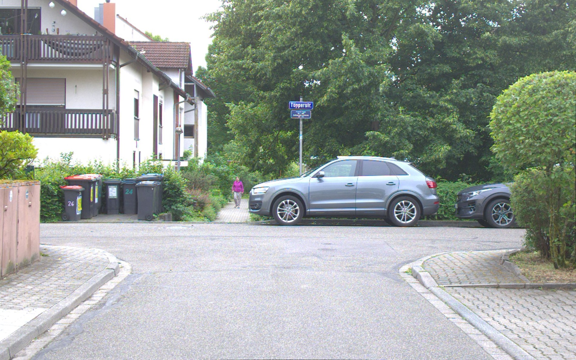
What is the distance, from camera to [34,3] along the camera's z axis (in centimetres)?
4033

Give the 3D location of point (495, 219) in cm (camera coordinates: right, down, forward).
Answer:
(463, 95, 2273)

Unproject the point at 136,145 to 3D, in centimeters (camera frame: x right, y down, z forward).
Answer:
(-639, -132, 4400)

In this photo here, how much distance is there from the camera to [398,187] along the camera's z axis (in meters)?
22.8

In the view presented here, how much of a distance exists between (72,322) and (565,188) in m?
6.03

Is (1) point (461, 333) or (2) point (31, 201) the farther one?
(2) point (31, 201)

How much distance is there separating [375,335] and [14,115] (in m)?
5.47

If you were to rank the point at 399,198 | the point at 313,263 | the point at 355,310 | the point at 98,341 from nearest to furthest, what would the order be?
1. the point at 98,341
2. the point at 355,310
3. the point at 313,263
4. the point at 399,198

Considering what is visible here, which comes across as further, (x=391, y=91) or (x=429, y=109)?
(x=429, y=109)

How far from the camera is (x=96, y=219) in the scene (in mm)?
25342

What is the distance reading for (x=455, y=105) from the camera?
2631 cm

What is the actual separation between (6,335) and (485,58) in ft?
67.8

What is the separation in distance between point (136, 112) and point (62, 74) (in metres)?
4.28

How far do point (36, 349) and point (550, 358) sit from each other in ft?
13.6

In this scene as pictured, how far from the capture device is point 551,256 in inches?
562

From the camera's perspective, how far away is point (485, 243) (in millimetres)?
19321

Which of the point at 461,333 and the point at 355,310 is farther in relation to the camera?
the point at 355,310

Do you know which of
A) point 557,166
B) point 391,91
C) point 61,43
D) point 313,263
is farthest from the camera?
point 61,43

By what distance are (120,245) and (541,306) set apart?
363 inches

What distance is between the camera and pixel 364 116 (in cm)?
2659

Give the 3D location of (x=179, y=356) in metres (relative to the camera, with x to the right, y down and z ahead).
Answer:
(-0.83, 1.38, 7.95)

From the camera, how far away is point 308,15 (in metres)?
25.5

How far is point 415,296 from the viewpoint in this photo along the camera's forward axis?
1165cm
